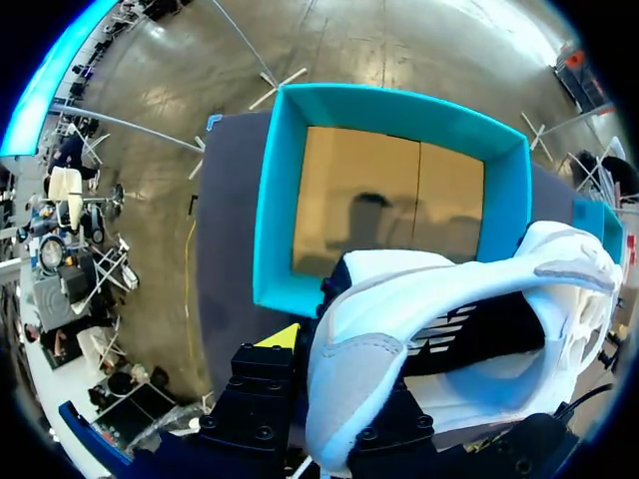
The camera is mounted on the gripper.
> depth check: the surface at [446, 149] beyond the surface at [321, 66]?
No.
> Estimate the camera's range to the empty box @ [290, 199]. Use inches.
13.0 inches.
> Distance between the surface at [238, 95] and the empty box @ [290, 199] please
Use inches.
Approximately 56.2 inches.
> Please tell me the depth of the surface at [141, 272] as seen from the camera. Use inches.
It's roughly 59.7 inches from the lens.
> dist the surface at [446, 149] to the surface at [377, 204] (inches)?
That's roughly 7.1 inches.
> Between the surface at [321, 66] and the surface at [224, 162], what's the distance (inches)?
That's roughly 48.8 inches.
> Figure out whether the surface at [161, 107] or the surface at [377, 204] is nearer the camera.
Pretty sure it's the surface at [377, 204].
